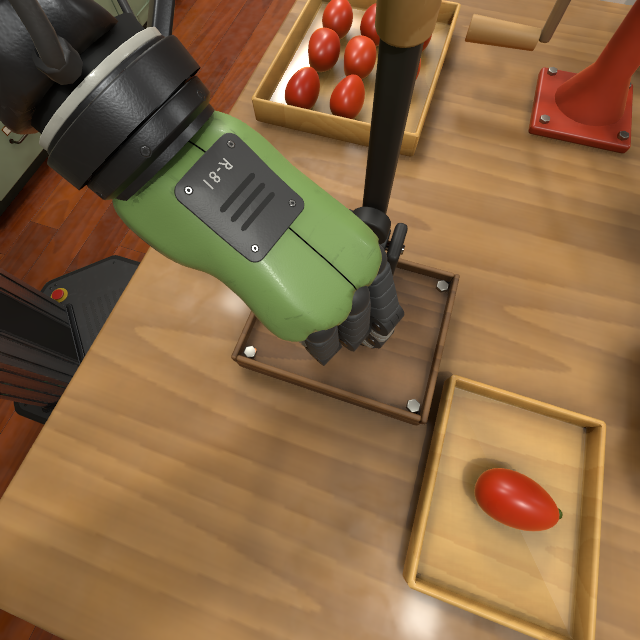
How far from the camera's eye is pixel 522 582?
265mm

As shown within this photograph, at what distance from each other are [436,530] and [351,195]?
33.1cm

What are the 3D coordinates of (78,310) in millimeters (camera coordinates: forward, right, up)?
(1034, -691, 27)

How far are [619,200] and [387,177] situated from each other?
1.151ft

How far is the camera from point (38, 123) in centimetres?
11.8

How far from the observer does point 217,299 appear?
0.361m

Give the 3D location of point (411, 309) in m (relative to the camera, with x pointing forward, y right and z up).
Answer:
(0.333, 0.084, 0.010)

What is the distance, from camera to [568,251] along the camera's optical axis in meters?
0.372

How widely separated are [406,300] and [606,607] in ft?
0.889

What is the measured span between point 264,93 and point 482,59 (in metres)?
0.296

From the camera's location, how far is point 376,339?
22.1cm

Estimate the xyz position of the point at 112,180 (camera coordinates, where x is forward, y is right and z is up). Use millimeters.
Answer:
(124, -71, 48)

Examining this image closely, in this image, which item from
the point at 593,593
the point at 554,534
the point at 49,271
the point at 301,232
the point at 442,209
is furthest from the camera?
the point at 49,271

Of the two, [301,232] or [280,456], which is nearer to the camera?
[301,232]

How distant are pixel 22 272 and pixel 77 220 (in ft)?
0.922

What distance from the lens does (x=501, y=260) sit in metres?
0.370

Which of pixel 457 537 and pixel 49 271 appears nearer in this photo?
pixel 457 537

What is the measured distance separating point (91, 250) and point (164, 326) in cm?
131.1

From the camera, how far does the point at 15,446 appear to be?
1140 millimetres

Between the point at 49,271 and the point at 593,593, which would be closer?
the point at 593,593

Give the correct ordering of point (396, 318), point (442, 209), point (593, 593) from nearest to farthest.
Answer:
point (396, 318), point (593, 593), point (442, 209)

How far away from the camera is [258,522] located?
28.8cm

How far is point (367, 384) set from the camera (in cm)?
30.8
